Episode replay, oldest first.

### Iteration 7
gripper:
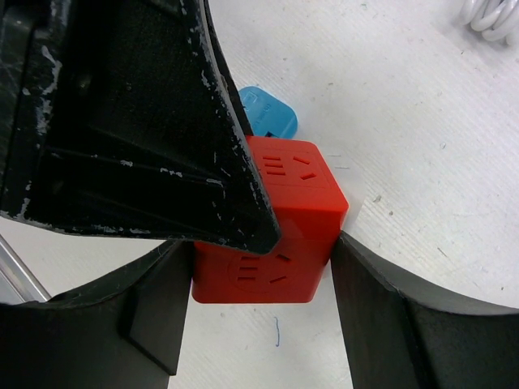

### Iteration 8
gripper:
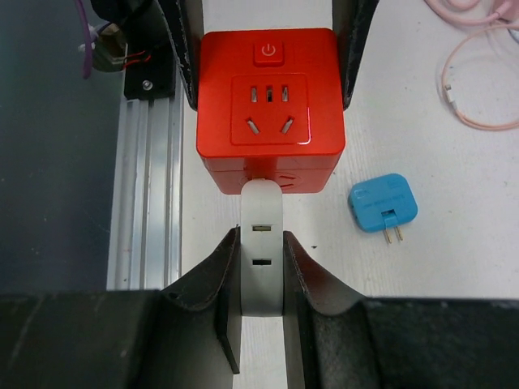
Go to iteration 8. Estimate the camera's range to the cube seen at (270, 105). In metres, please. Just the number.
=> 0.130
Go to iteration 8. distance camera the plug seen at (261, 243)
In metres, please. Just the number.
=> 0.121
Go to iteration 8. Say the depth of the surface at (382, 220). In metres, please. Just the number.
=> 0.341
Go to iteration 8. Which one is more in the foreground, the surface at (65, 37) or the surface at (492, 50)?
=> surface at (492, 50)
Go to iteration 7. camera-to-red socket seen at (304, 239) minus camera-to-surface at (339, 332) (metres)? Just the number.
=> -0.125
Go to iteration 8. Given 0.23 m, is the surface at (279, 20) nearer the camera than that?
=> No.
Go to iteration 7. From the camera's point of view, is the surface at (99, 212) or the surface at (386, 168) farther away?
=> surface at (386, 168)
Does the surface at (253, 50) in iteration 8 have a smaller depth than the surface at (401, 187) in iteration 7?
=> Yes.
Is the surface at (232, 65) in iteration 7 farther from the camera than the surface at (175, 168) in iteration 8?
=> No.
